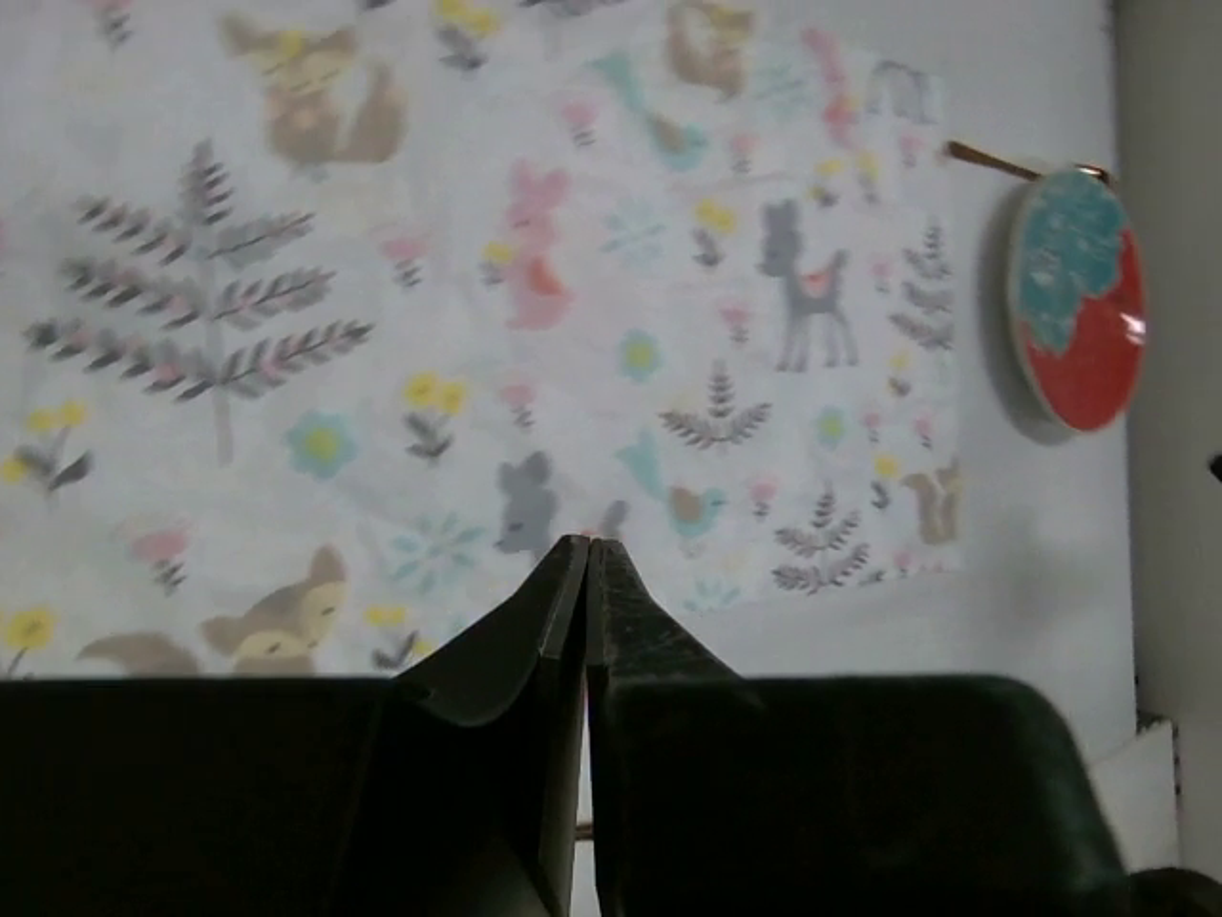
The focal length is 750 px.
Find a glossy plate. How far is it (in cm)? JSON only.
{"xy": [1075, 295], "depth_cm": 62.2}
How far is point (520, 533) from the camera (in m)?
0.349
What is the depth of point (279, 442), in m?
0.291
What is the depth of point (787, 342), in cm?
44.5
